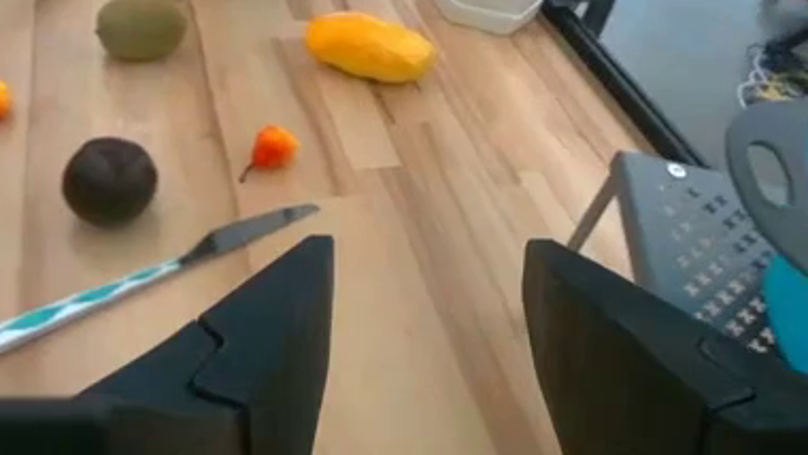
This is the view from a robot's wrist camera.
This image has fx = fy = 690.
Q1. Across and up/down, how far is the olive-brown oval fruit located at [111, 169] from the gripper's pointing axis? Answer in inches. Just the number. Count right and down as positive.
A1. -7.0, 4.3

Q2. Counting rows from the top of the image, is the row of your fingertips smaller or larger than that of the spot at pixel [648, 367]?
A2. smaller

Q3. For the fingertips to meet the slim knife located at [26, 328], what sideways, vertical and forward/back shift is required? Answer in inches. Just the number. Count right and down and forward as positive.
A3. -8.1, 6.8, 8.8

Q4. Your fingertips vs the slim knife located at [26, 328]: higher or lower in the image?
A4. higher

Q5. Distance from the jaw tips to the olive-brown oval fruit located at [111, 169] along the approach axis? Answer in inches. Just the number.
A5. 11.9

